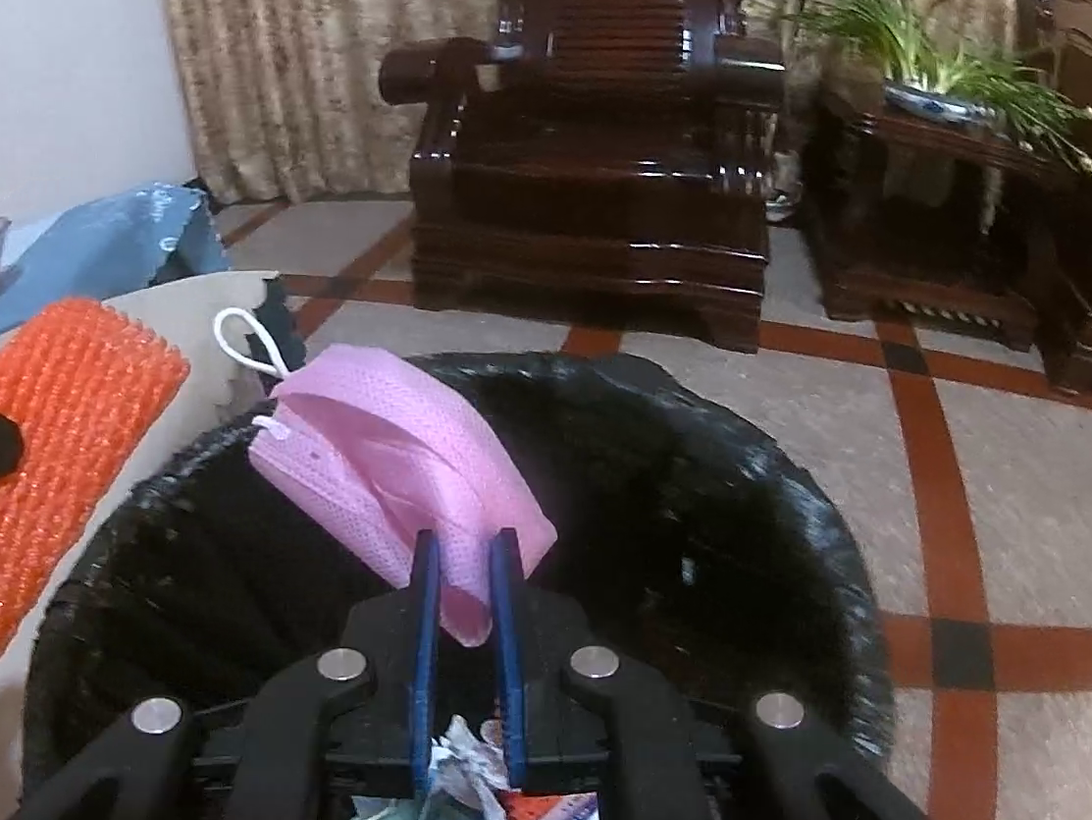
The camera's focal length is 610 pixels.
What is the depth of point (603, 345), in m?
1.256
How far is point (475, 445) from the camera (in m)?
0.137
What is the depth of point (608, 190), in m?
1.118
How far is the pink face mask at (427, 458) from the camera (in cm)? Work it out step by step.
Actual size ~ 4.4 cm
Edge pixels: (349, 550), (473, 406)
Size in the image = sqrt((473 - 349)**2 + (550 - 406)**2) = 190 px
Distance from the camera = focal length * actual size / size in the image = 610 * 4.4 / 190 = 14.1 cm
